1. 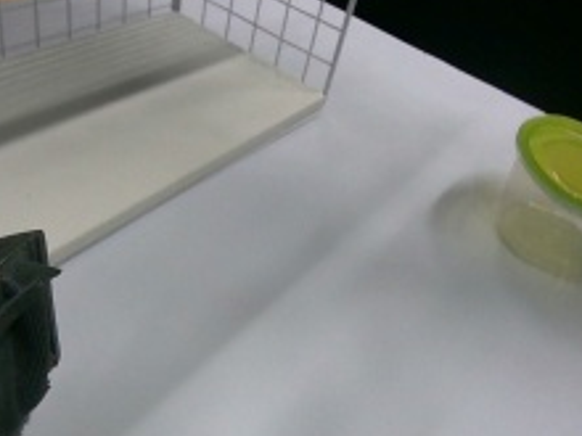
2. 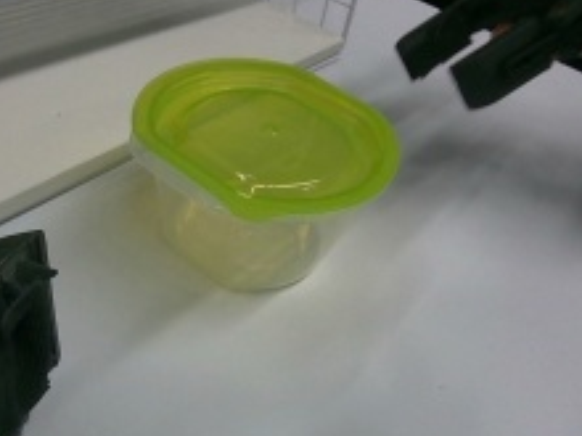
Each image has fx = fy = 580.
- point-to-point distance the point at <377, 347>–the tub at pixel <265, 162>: 9cm
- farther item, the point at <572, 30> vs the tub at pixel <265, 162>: The point at <572, 30>
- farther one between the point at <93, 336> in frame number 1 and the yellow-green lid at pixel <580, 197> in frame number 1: The yellow-green lid at pixel <580, 197> in frame number 1
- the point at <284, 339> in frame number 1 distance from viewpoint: 27cm
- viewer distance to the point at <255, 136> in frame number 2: 23cm
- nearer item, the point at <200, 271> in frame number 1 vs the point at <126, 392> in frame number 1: The point at <126, 392> in frame number 1
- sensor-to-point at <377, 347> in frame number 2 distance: 24cm
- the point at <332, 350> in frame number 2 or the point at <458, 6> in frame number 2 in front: The point at <332, 350> in frame number 2
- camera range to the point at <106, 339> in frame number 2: 21cm
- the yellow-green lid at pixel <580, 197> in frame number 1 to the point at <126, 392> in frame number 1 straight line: 25cm
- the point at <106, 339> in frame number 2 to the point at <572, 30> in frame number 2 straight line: 24cm
